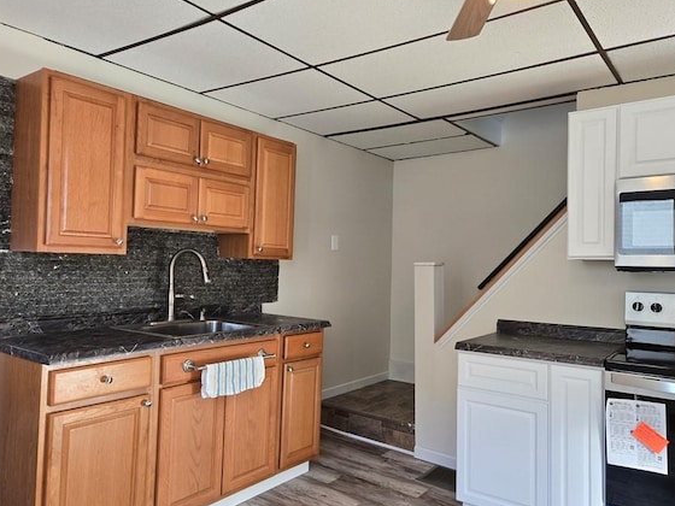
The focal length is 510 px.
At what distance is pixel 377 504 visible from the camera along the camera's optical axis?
8.91 feet

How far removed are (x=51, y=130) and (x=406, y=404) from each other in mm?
3003

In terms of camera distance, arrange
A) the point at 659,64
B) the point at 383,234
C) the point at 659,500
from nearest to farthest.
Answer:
the point at 659,500 < the point at 659,64 < the point at 383,234

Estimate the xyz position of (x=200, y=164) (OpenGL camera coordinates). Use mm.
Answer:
(-735, 476, -2753)

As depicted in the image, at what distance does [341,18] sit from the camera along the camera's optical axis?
6.86 ft

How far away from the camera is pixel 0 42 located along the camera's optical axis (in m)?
2.30

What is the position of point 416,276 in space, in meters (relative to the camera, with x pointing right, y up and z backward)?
(0.53, -0.16, -3.38)

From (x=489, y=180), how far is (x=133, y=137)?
294 cm

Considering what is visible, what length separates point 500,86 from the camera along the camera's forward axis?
2.82 meters

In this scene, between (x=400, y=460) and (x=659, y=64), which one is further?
(x=400, y=460)

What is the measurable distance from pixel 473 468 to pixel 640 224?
1443mm

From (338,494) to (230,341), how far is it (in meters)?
1.09

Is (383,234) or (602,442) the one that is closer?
(602,442)

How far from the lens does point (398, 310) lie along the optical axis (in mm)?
4864

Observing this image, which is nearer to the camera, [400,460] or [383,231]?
[400,460]

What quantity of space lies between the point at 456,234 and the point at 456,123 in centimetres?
118

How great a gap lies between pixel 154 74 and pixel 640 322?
2.87 meters

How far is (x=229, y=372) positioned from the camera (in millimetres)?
2464

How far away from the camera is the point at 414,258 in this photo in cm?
477

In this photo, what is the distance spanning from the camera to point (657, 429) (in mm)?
1982

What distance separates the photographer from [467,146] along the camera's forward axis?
4.25m

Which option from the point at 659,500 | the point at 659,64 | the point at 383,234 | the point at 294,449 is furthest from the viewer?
the point at 383,234

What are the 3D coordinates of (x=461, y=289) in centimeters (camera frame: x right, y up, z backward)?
(110, -33, -445)
